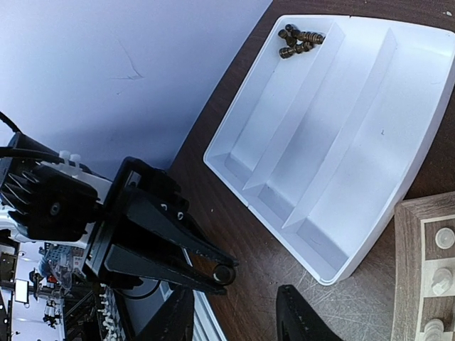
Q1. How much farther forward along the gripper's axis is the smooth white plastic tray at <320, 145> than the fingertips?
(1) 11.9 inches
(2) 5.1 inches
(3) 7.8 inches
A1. 3

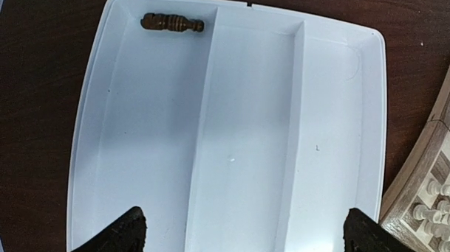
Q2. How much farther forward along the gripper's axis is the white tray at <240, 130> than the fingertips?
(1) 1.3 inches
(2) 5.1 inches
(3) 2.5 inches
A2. 2

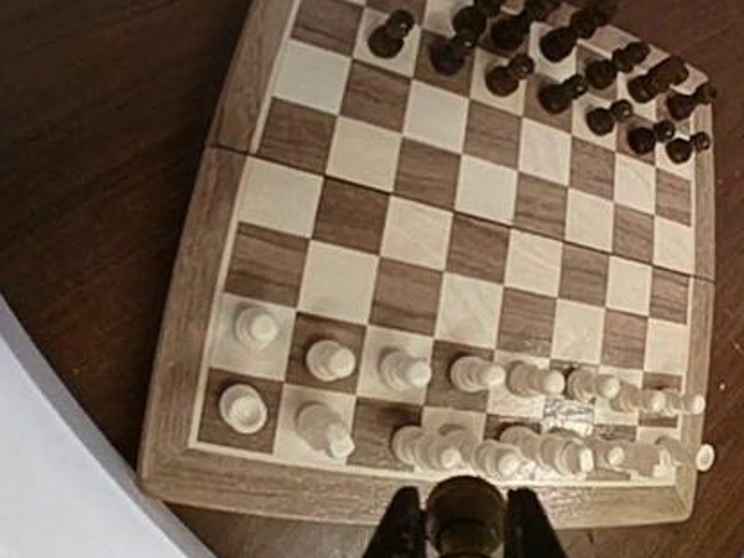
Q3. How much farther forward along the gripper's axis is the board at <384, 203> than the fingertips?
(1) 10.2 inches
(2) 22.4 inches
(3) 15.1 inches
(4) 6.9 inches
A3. 4

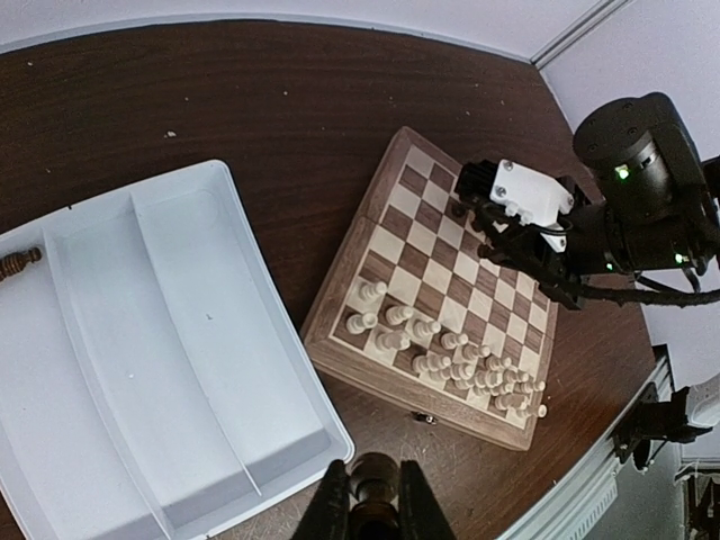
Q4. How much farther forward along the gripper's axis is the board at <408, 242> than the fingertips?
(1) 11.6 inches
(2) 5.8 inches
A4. 1

